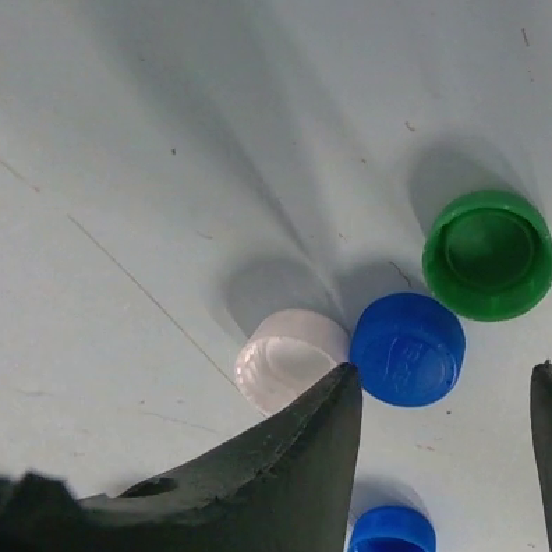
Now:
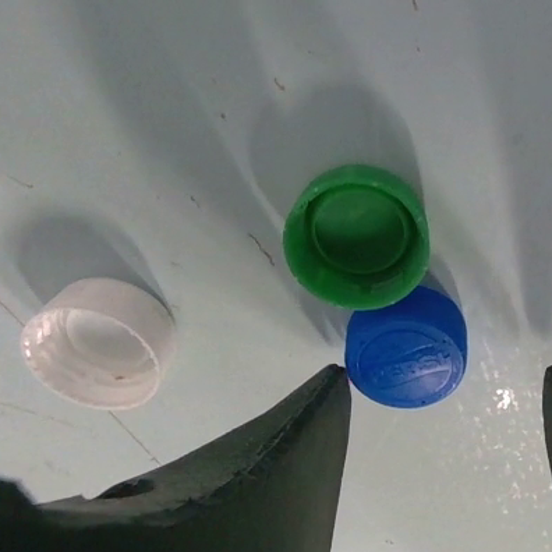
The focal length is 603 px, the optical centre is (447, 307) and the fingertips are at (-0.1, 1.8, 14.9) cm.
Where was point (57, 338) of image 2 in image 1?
[259, 362]
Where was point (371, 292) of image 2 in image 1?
[502, 304]
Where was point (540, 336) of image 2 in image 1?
out of view
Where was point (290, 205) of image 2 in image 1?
[427, 231]
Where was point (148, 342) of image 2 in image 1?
[335, 360]
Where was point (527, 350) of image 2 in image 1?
out of view
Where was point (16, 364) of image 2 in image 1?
[203, 389]
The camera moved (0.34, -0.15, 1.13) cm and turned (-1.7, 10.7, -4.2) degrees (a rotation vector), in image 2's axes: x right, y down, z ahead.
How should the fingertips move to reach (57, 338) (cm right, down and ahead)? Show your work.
Match in image 1: (259, 362)
Lens distortion: too large to triangulate
Estimated depth ≈ 14.4 cm
Right of the camera = (x − centre x) × depth ÷ focal length = (57 − 447) × 14.4 ÷ 603 = -9.3 cm
Down from the camera = (y − centre y) × depth ÷ focal length = (338 − 307) × 14.4 ÷ 603 = 0.7 cm
From the fingertips = (right, down, depth) − fingertips = (-9.3, 0.7, 14.4) − (-0.1, 1.8, 14.9) = (-9.2, -1.1, -0.5) cm
Would the fingertips close on that exact spot? no
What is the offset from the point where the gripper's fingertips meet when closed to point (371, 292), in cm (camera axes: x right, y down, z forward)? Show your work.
Match in image 1: (502, 304)
Lens distortion: small
Corrected for the turn = (502, 304) rotated by (1.7, -10.7, 4.2) degrees = (390, 286)
Shift in x = 390 − 371 = 19 px
Pixels from centre = 390 − 447 = -57 px
Depth = (focal length × move right − pixels from centre × move ahead) ÷ shift = (603 × 0.34 − (-57) × 1.13) ÷ 19 = (205.02 − (-64.41)) ÷ 19 = 269.43 ÷ 19 = 14.2 cm
Right of the camera = (x − centre x) × depth ÷ focal length = (371 − 447) × 14.2 ÷ 603 = -1.8 cm
Down from the camera = (y − centre y) × depth ÷ focal length = (292 − 307) × 14.2 ÷ 603 = -0.4 cm
From the fingertips = (right, down, depth) − fingertips = (-1.8, -0.4, 14.2) − (-0.1, 1.8, 14.9) = (-1.7, -2.2, -0.7) cm
Would the fingertips close on that exact spot? no
